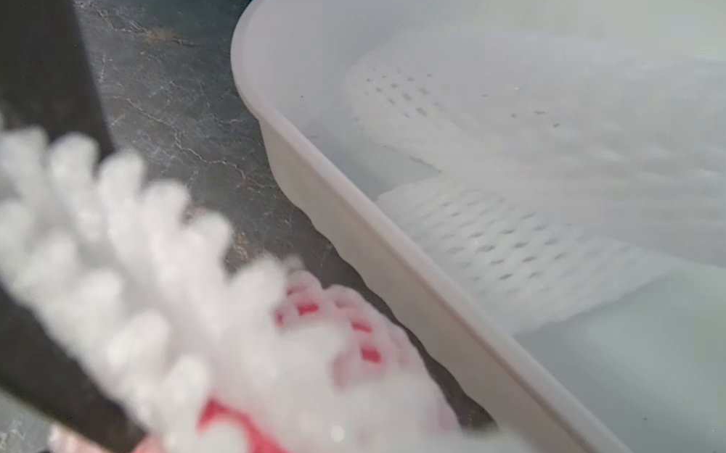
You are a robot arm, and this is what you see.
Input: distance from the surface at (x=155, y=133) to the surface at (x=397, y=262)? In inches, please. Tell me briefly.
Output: distance from the surface at (x=155, y=133) to the surface at (x=397, y=262) is roughly 6.0 in
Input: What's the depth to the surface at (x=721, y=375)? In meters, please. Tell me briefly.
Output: In camera coordinates, the surface at (x=721, y=375) has a depth of 0.198 m.
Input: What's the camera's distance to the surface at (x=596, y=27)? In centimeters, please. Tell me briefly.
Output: The distance between the lens and the surface at (x=596, y=27) is 23.1 cm.
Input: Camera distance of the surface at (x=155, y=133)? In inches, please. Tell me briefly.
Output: The surface at (x=155, y=133) appears at a camera distance of 9.0 in.
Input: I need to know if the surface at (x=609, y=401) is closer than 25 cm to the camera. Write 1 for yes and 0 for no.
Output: 1
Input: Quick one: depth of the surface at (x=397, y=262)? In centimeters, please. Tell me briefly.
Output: In this image, the depth of the surface at (x=397, y=262) is roughly 13.9 cm.
